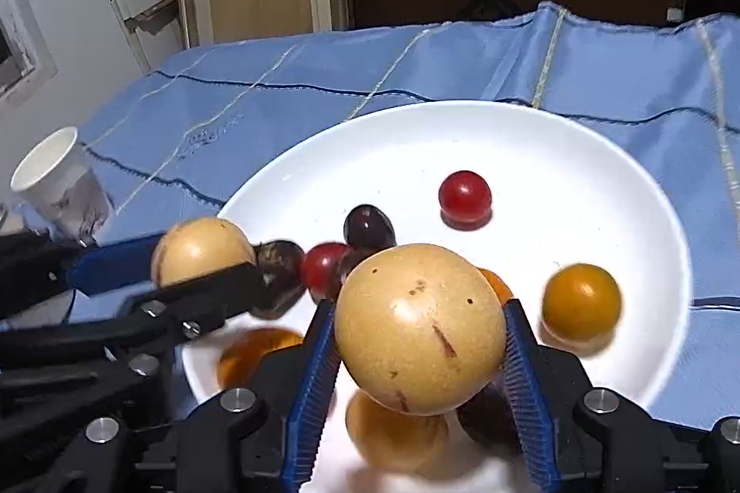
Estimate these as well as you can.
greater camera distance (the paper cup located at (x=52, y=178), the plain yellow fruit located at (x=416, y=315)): The paper cup
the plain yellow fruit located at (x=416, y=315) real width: 4 cm
